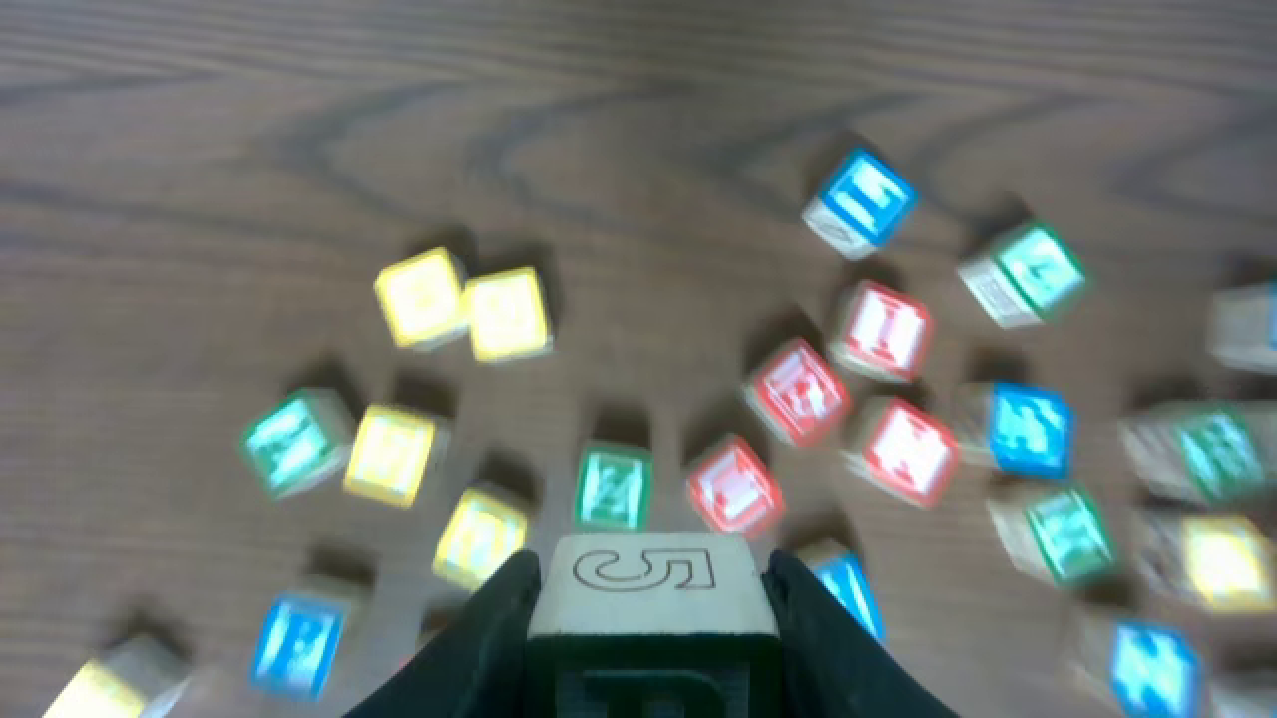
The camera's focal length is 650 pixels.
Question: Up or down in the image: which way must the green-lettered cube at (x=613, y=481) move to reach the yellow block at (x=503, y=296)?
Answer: up

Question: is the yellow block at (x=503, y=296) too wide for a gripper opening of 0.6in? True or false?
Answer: true

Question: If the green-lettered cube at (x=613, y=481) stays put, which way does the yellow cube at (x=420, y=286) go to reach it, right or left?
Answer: right

